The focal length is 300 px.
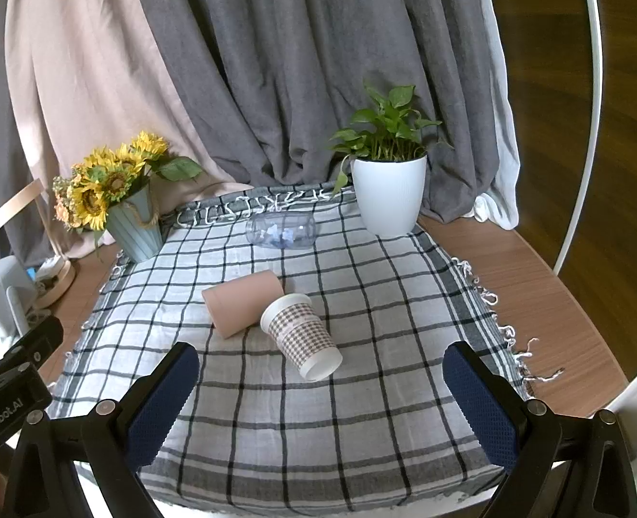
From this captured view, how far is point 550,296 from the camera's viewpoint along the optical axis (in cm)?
36.8

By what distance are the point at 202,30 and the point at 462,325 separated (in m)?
0.711

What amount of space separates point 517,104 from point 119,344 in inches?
33.04

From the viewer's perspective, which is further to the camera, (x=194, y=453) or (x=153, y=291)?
(x=153, y=291)

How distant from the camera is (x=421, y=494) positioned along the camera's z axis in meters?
0.209

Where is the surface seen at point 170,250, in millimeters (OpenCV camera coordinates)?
(-341, -19, 621)

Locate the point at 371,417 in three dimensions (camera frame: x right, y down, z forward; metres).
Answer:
(0.057, 0.172, 0.284)

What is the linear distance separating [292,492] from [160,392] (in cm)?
24.3

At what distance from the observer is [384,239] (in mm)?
542

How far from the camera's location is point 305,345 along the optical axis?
0.314 meters

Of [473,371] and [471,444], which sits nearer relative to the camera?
[473,371]

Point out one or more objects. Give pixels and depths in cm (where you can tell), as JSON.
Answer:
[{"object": "sunflower pot", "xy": [136, 229], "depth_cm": 55.3}, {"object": "clear plastic cup", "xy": [283, 230]}, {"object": "checked cloth", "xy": [388, 410], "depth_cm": 28.7}, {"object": "white plant pot", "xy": [388, 198], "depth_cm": 49.2}, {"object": "pink cup", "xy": [244, 302], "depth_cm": 38.4}, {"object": "checked paper cup", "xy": [302, 335], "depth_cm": 32.2}]

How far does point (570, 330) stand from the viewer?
0.310 metres

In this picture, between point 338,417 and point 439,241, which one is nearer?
point 338,417

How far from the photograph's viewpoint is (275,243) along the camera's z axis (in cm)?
54.2

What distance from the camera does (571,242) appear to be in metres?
0.353

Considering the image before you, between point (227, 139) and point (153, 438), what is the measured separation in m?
0.634

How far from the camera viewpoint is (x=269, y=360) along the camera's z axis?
14.33 inches
